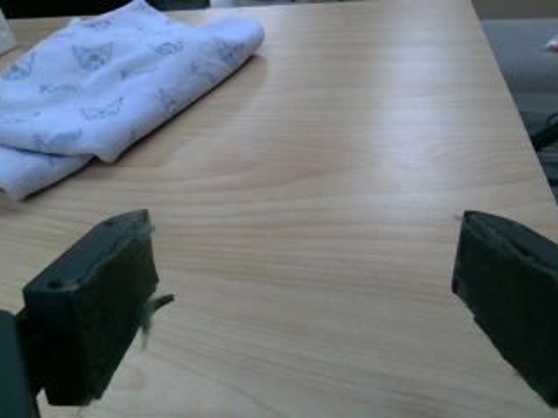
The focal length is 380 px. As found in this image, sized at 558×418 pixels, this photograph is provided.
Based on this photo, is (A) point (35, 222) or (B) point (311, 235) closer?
(B) point (311, 235)

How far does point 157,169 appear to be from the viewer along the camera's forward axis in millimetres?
228

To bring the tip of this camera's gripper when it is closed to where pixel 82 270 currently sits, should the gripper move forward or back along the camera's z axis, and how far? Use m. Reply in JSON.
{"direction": "back", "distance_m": 0.046}

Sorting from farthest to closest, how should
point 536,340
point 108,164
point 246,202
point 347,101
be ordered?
point 347,101 > point 108,164 > point 246,202 > point 536,340

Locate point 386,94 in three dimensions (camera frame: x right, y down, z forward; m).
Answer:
(0.076, -0.081, 0.269)

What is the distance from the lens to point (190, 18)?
487mm

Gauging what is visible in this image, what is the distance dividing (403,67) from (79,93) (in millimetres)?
243

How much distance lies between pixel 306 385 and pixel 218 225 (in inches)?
3.47

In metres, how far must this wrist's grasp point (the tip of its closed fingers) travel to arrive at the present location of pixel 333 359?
0.050

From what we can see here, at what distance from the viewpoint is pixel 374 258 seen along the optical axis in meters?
0.161

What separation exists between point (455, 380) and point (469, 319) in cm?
2.4

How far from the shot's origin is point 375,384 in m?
0.122

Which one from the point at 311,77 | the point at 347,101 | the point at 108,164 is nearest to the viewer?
the point at 108,164

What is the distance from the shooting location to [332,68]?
0.314 metres

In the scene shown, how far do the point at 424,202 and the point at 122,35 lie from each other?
0.842ft

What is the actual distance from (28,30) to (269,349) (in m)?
0.600

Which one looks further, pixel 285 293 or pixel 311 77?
pixel 311 77

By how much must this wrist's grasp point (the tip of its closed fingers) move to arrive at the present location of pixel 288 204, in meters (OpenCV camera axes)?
(-0.002, -0.009, 0.079)

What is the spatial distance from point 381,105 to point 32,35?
494mm

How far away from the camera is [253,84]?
1.005 ft

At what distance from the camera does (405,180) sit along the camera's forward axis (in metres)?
0.197

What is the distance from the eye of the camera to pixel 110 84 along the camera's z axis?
0.854ft

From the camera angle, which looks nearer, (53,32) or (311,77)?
(311,77)

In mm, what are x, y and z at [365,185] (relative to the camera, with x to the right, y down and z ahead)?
(45, -12, 197)

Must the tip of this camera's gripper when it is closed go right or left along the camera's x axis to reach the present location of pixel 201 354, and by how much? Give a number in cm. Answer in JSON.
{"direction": "left", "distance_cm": 3.5}

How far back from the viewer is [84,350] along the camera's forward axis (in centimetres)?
6.5

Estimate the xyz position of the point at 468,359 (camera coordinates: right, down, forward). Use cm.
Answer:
(6.2, 5.0, 12.6)
